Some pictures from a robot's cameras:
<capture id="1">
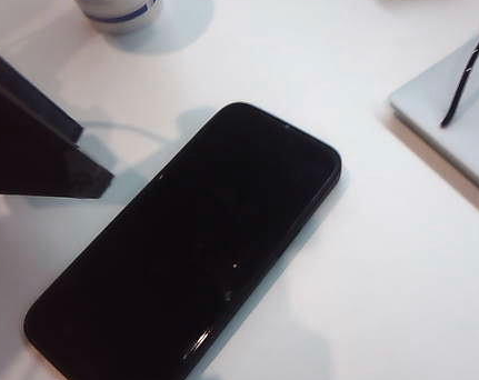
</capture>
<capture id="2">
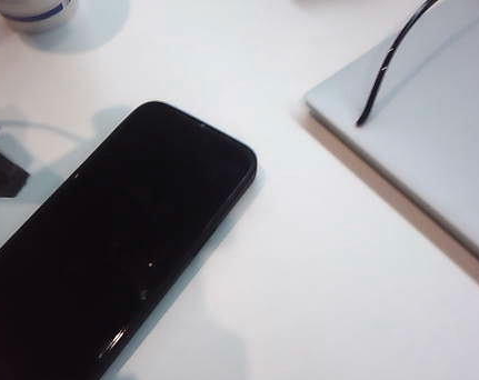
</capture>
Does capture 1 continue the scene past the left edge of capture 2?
yes
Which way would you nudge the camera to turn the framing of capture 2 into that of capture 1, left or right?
left
